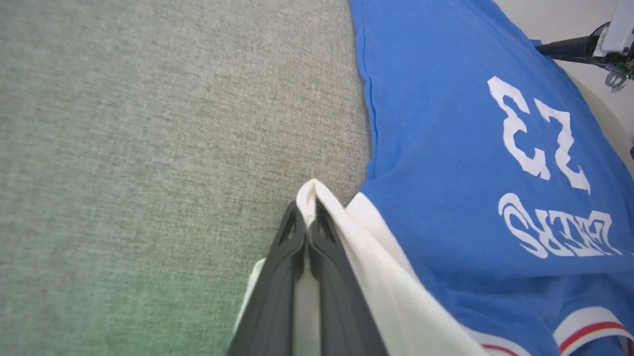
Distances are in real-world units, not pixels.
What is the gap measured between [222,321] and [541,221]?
198 mm

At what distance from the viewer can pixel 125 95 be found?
9.3cm

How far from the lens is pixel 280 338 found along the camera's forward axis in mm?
52

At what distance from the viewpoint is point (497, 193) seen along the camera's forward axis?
14.8 cm

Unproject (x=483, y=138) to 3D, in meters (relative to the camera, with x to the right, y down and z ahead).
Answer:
(0.110, -0.021, 0.159)

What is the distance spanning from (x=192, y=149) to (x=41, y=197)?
0.162 ft

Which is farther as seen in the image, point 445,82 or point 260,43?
point 445,82

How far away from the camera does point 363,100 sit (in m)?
0.134

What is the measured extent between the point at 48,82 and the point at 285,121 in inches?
3.51

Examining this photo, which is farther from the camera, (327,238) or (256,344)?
(327,238)

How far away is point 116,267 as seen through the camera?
0.079 metres

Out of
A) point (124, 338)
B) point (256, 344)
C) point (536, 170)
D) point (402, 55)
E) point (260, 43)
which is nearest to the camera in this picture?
point (256, 344)

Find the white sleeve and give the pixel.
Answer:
(381, 277)

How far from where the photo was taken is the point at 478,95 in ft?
0.572

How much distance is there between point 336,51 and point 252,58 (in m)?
0.049

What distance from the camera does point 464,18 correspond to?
21.3 centimetres

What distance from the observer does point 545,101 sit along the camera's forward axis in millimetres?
225

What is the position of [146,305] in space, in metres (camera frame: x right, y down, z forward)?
(-0.056, 0.045, 0.079)
